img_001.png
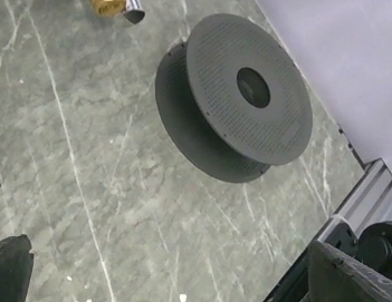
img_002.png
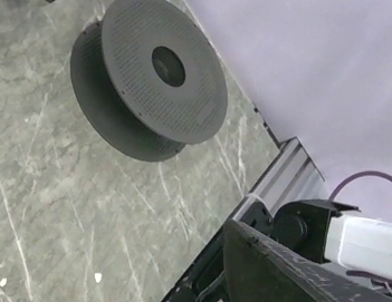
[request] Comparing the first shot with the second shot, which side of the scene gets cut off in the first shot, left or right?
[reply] Right.
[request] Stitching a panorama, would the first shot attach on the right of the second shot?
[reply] No.
